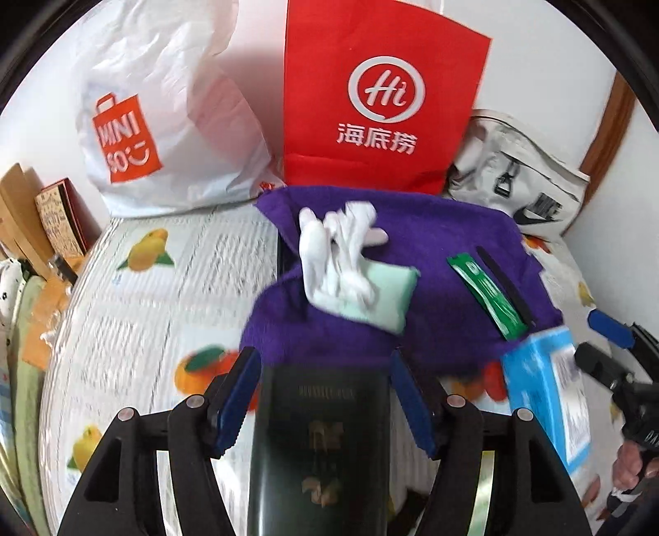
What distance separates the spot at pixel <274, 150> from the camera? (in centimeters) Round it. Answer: Approximately 30 centimeters.
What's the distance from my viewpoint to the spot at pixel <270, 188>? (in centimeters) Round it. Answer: Approximately 31 centimeters.
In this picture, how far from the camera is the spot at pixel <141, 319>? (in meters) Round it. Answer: Approximately 0.20 meters.
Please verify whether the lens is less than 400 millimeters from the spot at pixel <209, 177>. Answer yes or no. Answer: Yes.
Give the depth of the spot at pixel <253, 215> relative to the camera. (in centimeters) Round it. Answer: Approximately 29 centimeters.
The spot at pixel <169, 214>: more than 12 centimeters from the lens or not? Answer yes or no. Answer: Yes.
